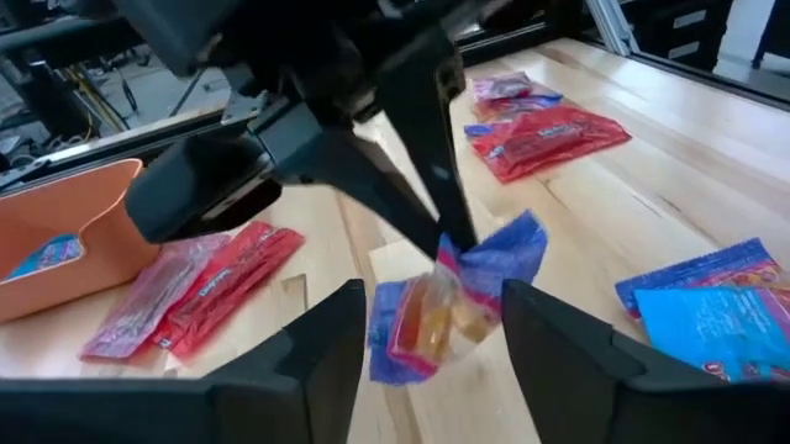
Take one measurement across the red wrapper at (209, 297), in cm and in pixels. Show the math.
Real span ≈ 10.6 cm
Opposite edges: (162, 346), (278, 228)
Apparent span = sqrt((278 - 162)^2 + (346 - 228)^2) = 165 px
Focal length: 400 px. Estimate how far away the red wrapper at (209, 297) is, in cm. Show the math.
Distance = focal length * real span / apparent span = 400 * 10.6 / 165 = 25.7 cm
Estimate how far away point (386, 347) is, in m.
0.125
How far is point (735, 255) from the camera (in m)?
0.187
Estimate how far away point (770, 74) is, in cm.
189.4
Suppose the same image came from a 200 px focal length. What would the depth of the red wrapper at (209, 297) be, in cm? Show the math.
Distance = focal length * real span / apparent span = 200 * 10.6 / 165 = 12.8 cm
